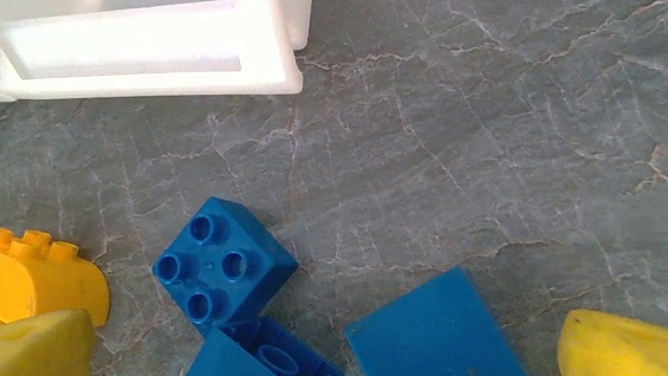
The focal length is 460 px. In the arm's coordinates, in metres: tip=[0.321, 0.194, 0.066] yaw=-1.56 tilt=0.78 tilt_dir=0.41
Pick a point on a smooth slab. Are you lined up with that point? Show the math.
Smooth slab: pixel (452, 365)
Going straight down, the gripper lands at: (355, 325)
Error right in the picture ≈ 0.022 m
Error up in the picture ≈ -0.008 m
Picture right, in the arm's axes = (cos(yaw), sin(yaw)) = (cos(-1.56), sin(-1.56)) = (0.011, -1.000)
Picture up, in the arm's axes = (-sin(yaw), cos(yaw)) = (1.000, 0.011)
Move = error right × picture right + error up × picture up = 0.022 × (0.011, -1.000) + (-0.008) × (1.000, 0.011) = (-0.008, -0.022) m
Goal = tip + move = (0.321, 0.194) + (-0.008, -0.022) = (0.313, 0.172) m
Distance to move = √((-0.008)² + (-0.022)²) = 0.023 m
Lined up (within 0.02 m)? 0.023 ≥ 0.02, so no
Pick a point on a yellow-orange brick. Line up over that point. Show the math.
Yellow-orange brick: pixel (26, 277)
Going straight down, the gripper lands at: (355, 325)
Error right in the picture ≈ -0.111 m
Error up in the picture ≈ 0.011 m
Picture right, in the arm's axes = (cos(yaw), sin(yaw)) = (cos(-1.56), sin(-1.56)) = (0.011, -1.000)
Picture up, in the arm's axes = (-sin(yaw), cos(yaw)) = (1.000, 0.011)
Move = error right × picture right + error up × picture up = -0.111 × (0.011, -1.000) + 0.011 × (1.000, 0.011) = (0.010, 0.111) m
Goal = tip + move = (0.321, 0.194) + (0.010, 0.111) = (0.331, 0.305) m
Distance to move = √(0.010² + 0.111²) = 0.111 m
Lined up before the move (within 0.02 m)? 0.111 ≥ 0.02, so no
